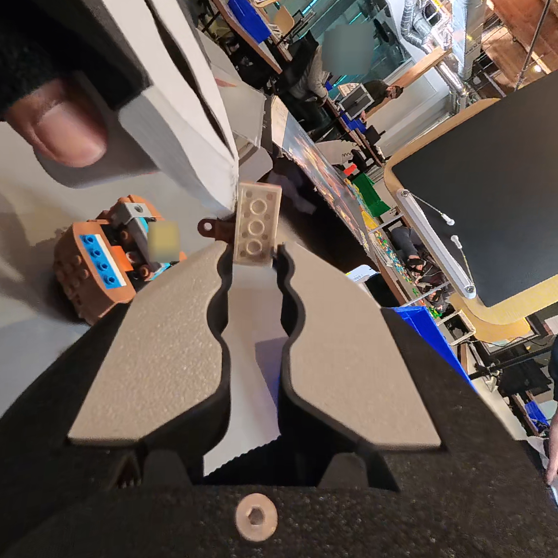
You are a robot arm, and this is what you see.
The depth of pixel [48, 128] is 0.095 m.
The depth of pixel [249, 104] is 0.371 m.
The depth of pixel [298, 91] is 3.651 m.
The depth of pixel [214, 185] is 0.123 m.
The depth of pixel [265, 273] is 0.409 m.
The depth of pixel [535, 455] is 0.894 m.
